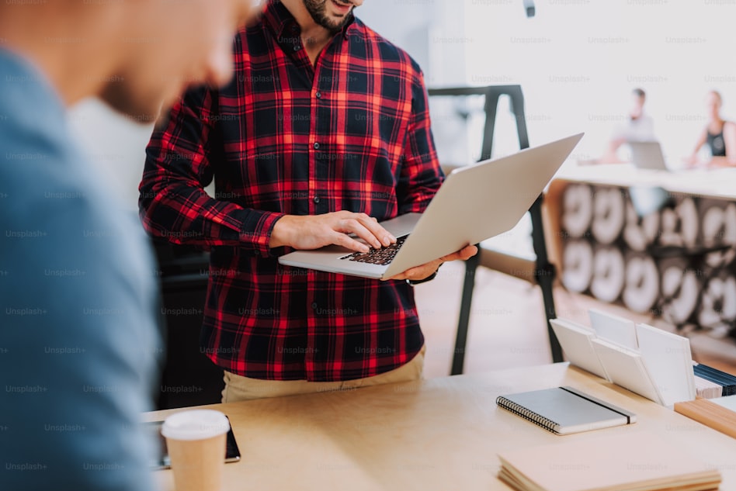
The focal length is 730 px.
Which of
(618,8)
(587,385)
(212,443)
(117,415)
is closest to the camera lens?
(117,415)

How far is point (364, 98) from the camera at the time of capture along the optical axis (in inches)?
72.0

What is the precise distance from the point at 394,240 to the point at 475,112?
18.0ft

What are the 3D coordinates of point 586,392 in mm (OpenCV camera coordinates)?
(467, 313, 1555)

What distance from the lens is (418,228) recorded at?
1.25 meters

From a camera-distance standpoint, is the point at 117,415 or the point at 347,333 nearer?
the point at 117,415

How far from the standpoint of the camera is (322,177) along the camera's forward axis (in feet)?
5.82

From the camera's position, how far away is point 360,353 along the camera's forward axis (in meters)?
1.78

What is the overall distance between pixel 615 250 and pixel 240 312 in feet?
13.6

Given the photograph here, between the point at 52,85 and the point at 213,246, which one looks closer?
the point at 52,85

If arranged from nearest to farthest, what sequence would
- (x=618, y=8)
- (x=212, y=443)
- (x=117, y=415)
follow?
(x=117, y=415) < (x=212, y=443) < (x=618, y=8)

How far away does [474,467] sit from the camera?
120cm

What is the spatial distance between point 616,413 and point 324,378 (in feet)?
2.25

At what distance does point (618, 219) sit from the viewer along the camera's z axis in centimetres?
527

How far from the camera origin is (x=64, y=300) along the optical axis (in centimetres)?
37

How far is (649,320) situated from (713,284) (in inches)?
19.5

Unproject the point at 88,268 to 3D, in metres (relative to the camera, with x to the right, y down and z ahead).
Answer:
(-0.14, 0.01, 0.38)

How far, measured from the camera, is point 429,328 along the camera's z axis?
16.9ft

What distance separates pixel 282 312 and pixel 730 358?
10.8ft

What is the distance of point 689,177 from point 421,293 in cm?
239

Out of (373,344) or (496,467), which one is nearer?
(496,467)

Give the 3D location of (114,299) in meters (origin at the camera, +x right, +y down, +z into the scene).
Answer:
(-0.13, 0.03, 0.38)

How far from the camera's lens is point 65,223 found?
0.37 meters
